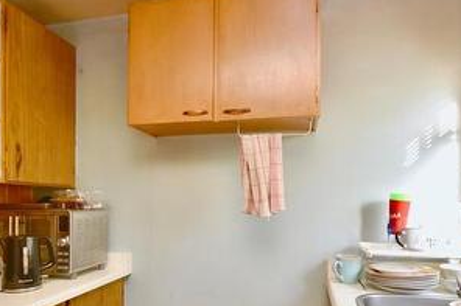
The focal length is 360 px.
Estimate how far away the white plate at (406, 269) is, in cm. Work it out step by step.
Edges: (365, 268), (437, 272)
Real size ~ 28.6 cm
Size in pixels = sqrt((437 - 365)**2 + (272 - 268)**2) = 72 px
Distance from the camera = focal length * real size / size in pixels = 360 * 28.6 / 72 = 143.0 cm
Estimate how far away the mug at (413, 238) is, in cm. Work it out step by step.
Edges: (395, 238), (427, 238)
Real size ~ 14.1 cm
Size in pixels = 427 - 395 = 32 px
Distance from the camera = focal length * real size / size in pixels = 360 * 14.1 / 32 = 158.6 cm
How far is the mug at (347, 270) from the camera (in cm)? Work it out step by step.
Edges: (348, 254), (348, 284)
Real size ~ 12.9 cm
Size in pixels = 284 - 254 = 30 px
Distance from the camera = focal length * real size / size in pixels = 360 * 12.9 / 30 = 154.8 cm
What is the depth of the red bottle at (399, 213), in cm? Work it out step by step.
Edges: (398, 193), (397, 235)
Real size ~ 18.3 cm
Size in pixels = sqrt((398 - 397)**2 + (235 - 193)**2) = 42 px
Distance from the camera = focal length * real size / size in pixels = 360 * 18.3 / 42 = 156.9 cm
